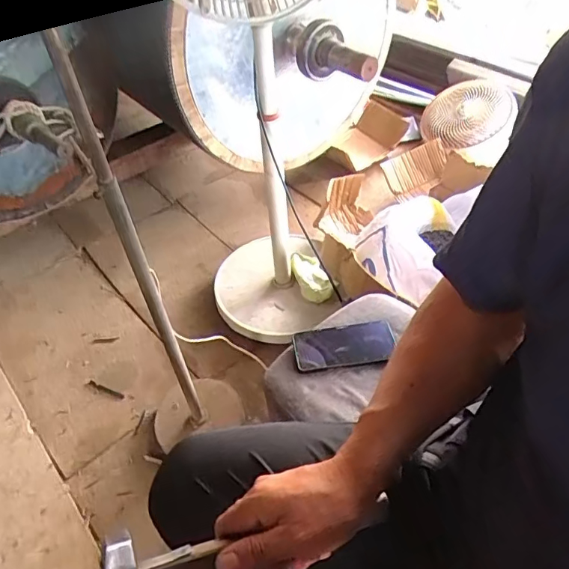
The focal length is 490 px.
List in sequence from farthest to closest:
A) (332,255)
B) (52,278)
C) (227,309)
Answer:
(52,278), (227,309), (332,255)

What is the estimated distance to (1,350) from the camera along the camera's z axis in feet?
3.587

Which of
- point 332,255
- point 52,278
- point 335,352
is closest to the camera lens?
point 335,352

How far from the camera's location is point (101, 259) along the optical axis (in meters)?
1.283

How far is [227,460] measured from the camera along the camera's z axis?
0.517 metres

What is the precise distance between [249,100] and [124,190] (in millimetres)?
529

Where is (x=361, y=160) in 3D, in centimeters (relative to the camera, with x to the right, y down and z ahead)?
(25.6, -41.2, 162.0)

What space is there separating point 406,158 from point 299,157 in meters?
0.323

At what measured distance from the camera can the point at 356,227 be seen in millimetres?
1323

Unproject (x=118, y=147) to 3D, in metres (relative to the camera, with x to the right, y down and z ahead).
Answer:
(-0.488, -0.402, 1.440)

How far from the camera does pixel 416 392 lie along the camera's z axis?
42.1 cm

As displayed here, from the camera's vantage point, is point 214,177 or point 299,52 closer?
point 299,52

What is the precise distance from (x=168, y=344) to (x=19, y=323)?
552 millimetres

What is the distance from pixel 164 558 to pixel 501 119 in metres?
1.471

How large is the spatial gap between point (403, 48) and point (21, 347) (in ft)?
4.173

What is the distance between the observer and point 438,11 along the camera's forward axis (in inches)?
80.82

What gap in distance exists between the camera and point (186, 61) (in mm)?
1030

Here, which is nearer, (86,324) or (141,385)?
(141,385)

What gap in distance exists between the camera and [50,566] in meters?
0.804

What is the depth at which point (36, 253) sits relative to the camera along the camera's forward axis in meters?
1.300

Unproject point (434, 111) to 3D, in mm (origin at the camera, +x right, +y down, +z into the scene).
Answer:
(466, -535, 1507)

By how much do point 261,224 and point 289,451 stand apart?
2.960ft

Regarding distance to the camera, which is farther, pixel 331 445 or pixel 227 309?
pixel 227 309
